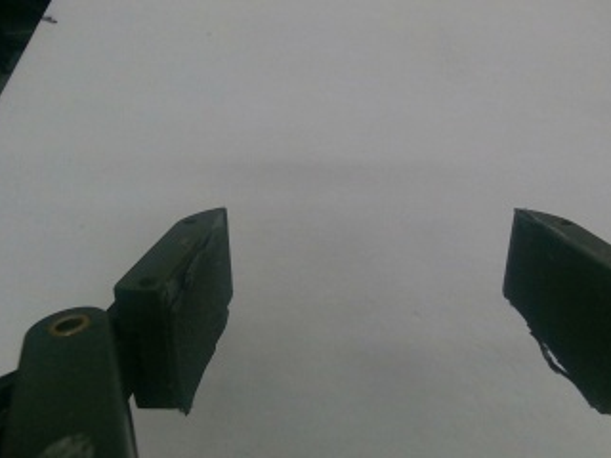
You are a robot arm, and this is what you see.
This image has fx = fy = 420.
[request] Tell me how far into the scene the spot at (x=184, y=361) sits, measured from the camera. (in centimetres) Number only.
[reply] 7.6
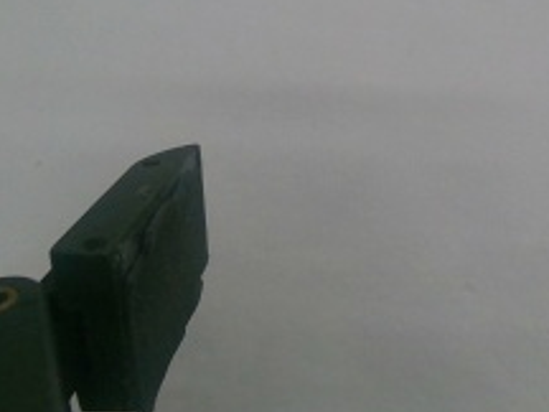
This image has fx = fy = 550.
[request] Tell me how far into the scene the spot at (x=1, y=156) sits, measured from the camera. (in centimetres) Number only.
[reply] 15.4
